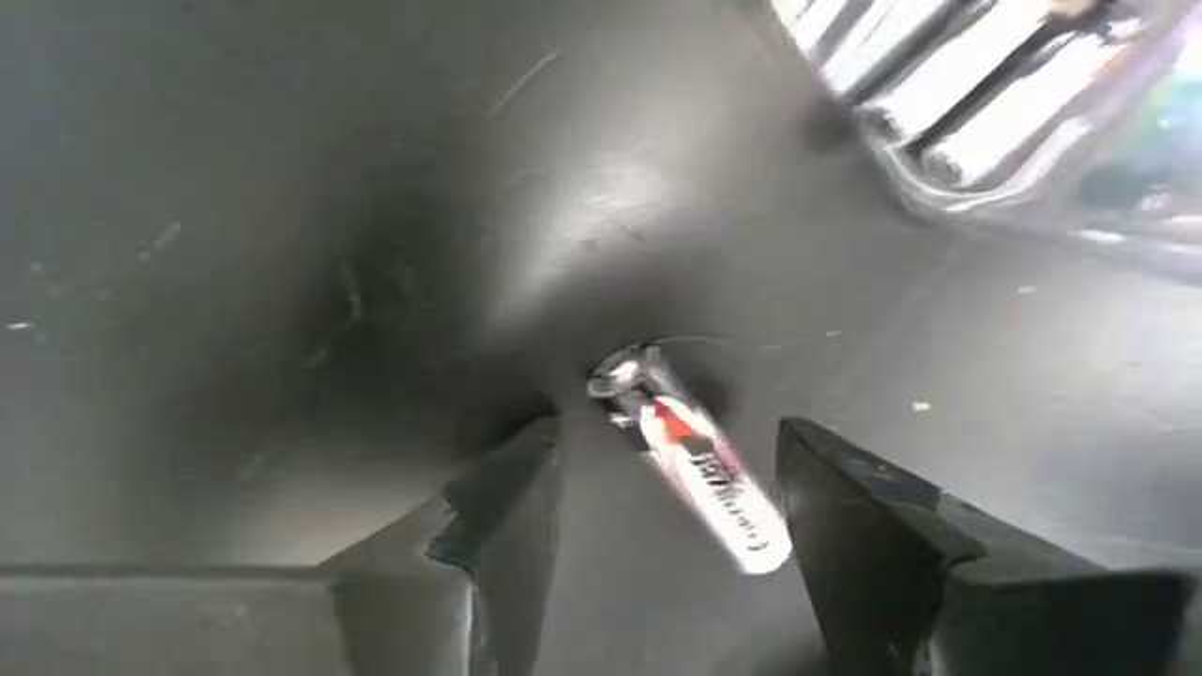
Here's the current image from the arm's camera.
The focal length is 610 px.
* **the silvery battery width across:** 1.4 cm
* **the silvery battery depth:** 11.8 cm
